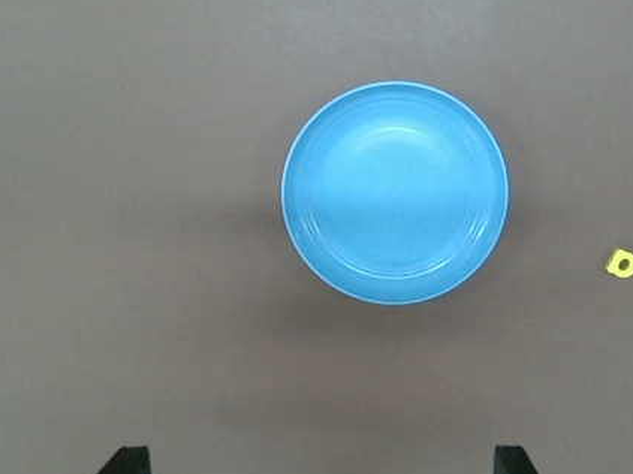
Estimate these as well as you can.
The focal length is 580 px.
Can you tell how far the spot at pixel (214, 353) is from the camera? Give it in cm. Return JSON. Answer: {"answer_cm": 57.9}
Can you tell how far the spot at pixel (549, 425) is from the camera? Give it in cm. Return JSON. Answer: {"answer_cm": 56.1}
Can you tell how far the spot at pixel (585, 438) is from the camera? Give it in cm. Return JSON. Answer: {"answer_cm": 56.1}
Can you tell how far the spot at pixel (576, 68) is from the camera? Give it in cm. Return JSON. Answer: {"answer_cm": 48.1}
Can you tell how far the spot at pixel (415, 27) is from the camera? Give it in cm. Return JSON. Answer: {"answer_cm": 48.8}
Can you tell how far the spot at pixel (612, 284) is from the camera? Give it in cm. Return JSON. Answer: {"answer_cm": 52.2}
